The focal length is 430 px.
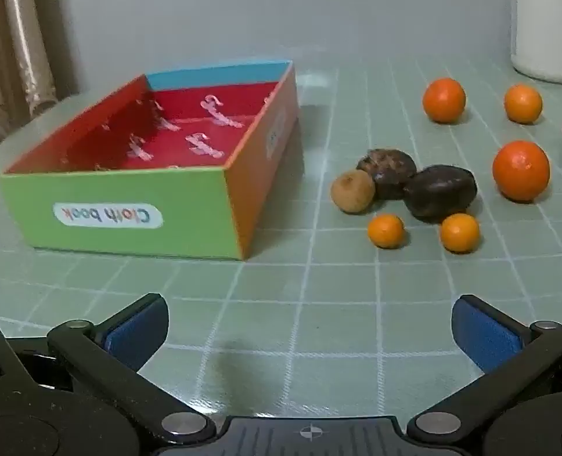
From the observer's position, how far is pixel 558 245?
0.682ft

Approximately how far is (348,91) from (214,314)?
12.70 inches

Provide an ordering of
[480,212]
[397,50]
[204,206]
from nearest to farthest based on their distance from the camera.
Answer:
[204,206]
[480,212]
[397,50]

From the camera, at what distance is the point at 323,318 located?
0.199 meters

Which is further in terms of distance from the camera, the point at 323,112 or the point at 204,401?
the point at 323,112

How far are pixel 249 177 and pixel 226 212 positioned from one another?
0.040 meters

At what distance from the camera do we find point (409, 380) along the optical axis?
0.162m

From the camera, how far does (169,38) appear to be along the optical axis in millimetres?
636

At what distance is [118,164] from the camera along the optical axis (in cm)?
37.1

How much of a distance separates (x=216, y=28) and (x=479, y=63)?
0.392m

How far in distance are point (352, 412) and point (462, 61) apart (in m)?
0.496

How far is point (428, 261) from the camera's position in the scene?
220mm

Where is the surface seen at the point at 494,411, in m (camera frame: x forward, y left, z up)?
(0.061, -0.035, -0.031)

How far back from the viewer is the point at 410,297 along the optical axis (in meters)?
0.201

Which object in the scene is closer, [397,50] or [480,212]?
[480,212]

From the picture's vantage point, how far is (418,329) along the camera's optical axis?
0.599ft

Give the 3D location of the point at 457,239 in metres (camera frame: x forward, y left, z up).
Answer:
(0.213, -0.092, -0.007)
